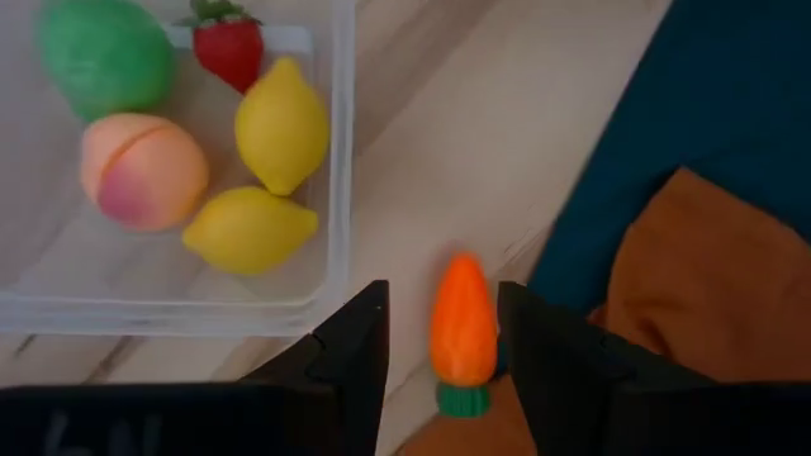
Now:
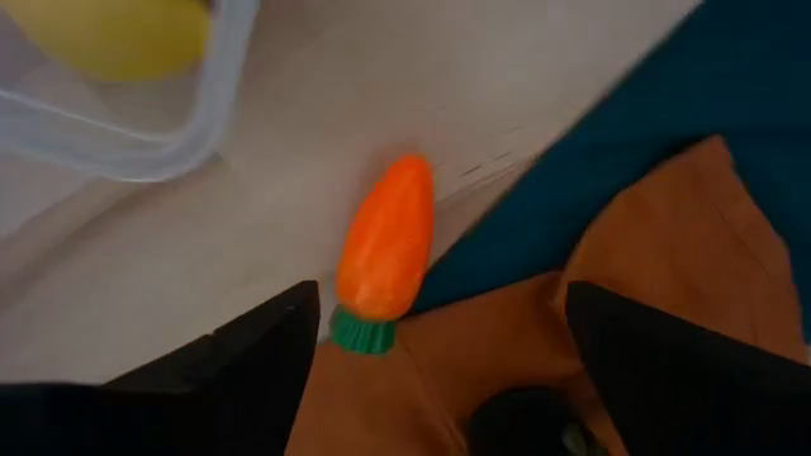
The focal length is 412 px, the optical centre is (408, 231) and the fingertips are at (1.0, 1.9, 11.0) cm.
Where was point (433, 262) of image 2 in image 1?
[500, 329]
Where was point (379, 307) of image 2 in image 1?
[471, 375]
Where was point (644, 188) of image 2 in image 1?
[644, 220]
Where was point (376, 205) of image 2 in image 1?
[447, 298]
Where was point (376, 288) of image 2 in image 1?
[465, 360]
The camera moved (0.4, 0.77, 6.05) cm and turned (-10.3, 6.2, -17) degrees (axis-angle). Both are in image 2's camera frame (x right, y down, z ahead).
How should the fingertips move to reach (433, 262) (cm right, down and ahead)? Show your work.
In image 1: (500, 329)
Lens distortion: small
With the camera's turn undone = (500, 329) rotated by (10.3, -6.2, 17) degrees = (432, 268)
Disparity in y = 268 - 262 = 6 px, too small to triangulate
Depth by eye ≈ 21.0 cm
Right of the camera = (x - centre x) × depth / focal length = (433 - 408) × 21.0 / 412 = 1.3 cm
Down from the camera = (y - centre y) × depth / focal length = (262 - 231) × 21.0 / 412 = 1.6 cm
Offset = (right, down, depth) - fingertips = (1.3, 1.6, 21.0) - (1.0, 1.9, 11.0) = (0.3, -0.3, 10.0) cm
Between the fingers? no
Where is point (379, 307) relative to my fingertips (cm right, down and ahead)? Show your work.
In image 1: (471, 375)
Lens distortion: small
With the camera's turn undone = (471, 375) rotated by (10.3, -6.2, 17) degrees = (393, 301)
Disparity in x = 393 - 379 = 14 px
Pixels from centre = 393 - 408 = -15 px
Depth = (focal length × move right - pixels from centre × move ahead) / disparity = (412 × 0.4 - (-15) × 6.05) / 14 = (164.8 - (-90.75)) / 14 = 255.55 / 14 = 18.3 cm
Right of the camera = (x - centre x) × depth / focal length = (379 - 408) × 18.3 / 412 = -1.3 cm
Down from the camera = (y - centre y) × depth / focal length = (307 - 231) × 18.3 / 412 = 3.4 cm
Offset = (right, down, depth) - fingertips = (-1.3, 3.4, 18.3) - (1.0, 1.9, 11.0) = (-2.3, 1.5, 7.3) cm
Between the fingers? no
